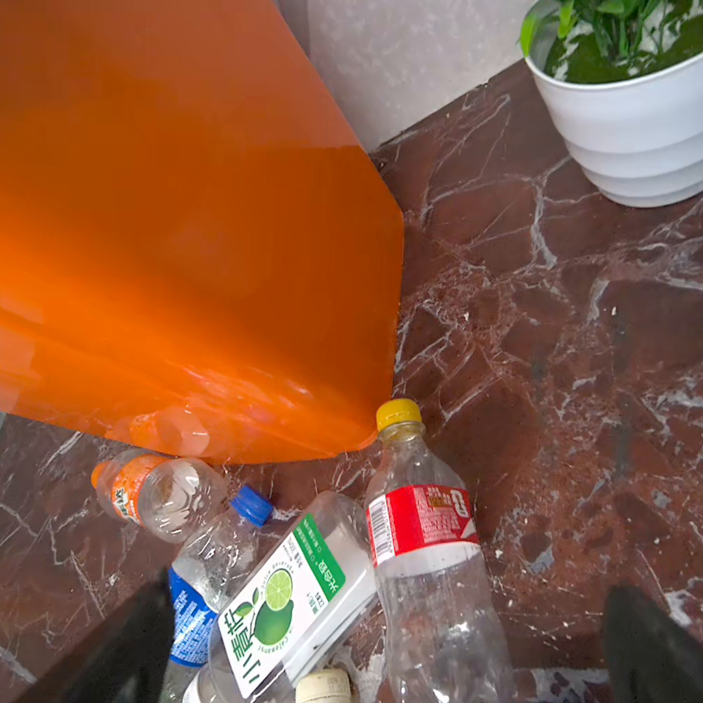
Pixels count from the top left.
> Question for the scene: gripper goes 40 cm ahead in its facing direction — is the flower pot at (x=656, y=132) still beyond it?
No.
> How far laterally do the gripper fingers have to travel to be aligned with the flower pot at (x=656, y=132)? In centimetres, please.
Right 14.9 cm.
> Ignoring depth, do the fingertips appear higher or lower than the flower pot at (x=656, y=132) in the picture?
Lower.
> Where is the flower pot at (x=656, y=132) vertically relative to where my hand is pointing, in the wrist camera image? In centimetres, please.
Up 6.9 cm.
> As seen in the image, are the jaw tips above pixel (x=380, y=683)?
Yes.
